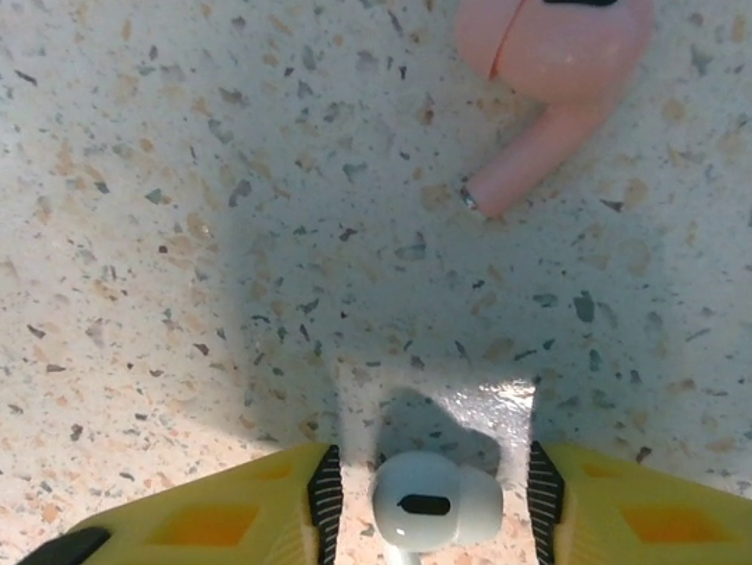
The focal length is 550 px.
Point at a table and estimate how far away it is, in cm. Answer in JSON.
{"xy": [143, 206], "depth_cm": 8.4}
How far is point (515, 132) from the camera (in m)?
0.074
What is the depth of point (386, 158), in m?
0.077
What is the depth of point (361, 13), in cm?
7.0
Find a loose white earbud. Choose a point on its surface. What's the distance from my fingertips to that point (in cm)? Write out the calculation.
Where the fingertips would meet: pixel (433, 469), depth ≈ 9.3 cm
Loose white earbud: pixel (434, 505), depth ≈ 8.3 cm
Forward = object depth - fingertip depth = 8.3 - 9.3 = -1.0 cm
Right of the fingertips ≈ 0.0 cm
Down from the fingertips ≈ 0.2 cm
Straight-line distance = √(forward² + right² + down²) = √((-1.0)² + 0.0² + 0.2²) = 1.0 cm
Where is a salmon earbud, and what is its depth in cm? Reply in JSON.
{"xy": [551, 45], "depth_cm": 5.8}
